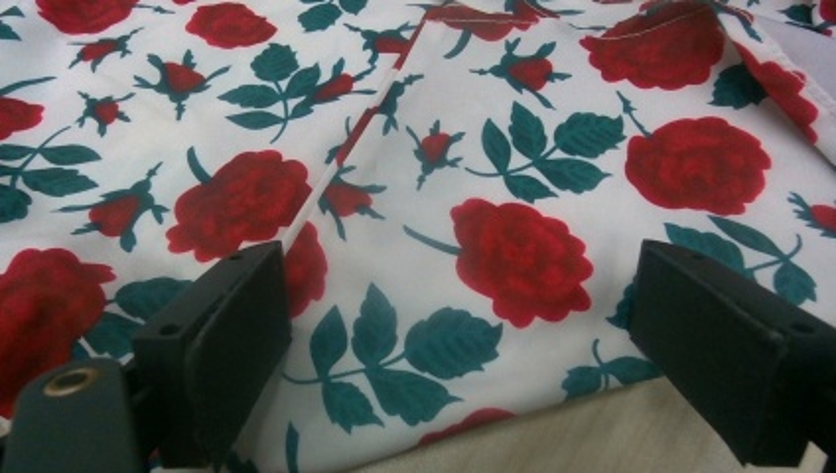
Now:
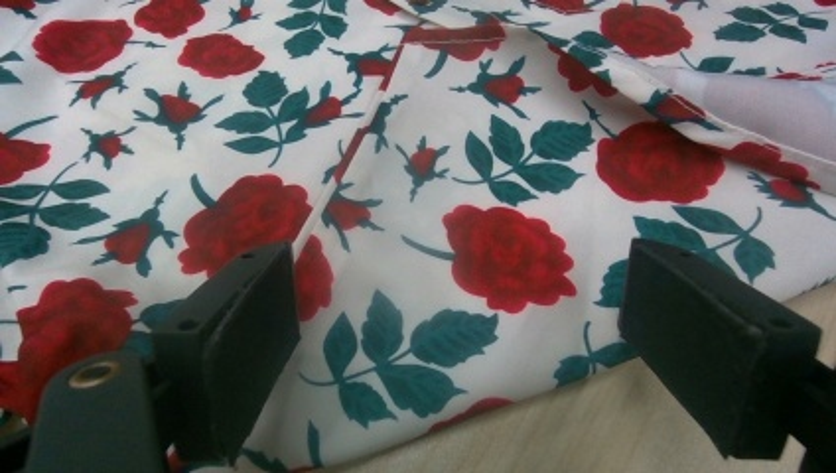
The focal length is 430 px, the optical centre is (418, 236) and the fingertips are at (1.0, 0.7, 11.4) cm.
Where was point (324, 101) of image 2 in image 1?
[335, 78]
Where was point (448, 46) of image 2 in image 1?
[472, 25]
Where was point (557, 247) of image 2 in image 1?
[575, 250]
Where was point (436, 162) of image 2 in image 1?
[449, 149]
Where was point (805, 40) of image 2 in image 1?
out of view
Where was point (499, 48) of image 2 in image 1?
[529, 29]
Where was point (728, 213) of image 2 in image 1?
[767, 234]
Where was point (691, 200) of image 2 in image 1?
[727, 213]
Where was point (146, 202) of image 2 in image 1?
[138, 173]
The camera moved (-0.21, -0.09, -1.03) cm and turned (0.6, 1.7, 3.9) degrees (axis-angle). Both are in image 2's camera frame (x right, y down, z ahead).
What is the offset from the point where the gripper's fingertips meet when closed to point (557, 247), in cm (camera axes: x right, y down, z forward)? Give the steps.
In image 1: (575, 250)
Lens distortion: small
With the camera's turn undone = (575, 250) rotated by (-0.6, -1.7, -3.9) degrees = (561, 244)
Parallax in x = 561 - 557 = 4 px, too small to triangulate
Estimated depth ~ 12.2 cm
Right of the camera = (x - centre x) * depth / focal length = (557 - 418) * 12.2 / 430 = 3.9 cm
Down from the camera = (y - centre y) * depth / focal length = (247 - 236) * 12.2 / 430 = 0.3 cm
From the fingertips = (right, down, depth) - fingertips = (3.9, 0.3, 12.2) - (1.0, 0.7, 11.4) = (2.9, -0.4, 0.8) cm
Between the fingers? maybe
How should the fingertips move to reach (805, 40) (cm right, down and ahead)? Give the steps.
In image 1: out of view, so can't triangulate
Estimated depth ~ 16.5 cm
Right of the camera ~ 15.0 cm
Down from the camera ~ -7.6 cm
From the fingertips = (right, down, depth) - fingertips = (15.0, -7.6, 16.5) - (1.0, 0.7, 11.4) = (14.0, -8.3, 5.1) cm
Between the fingers? no
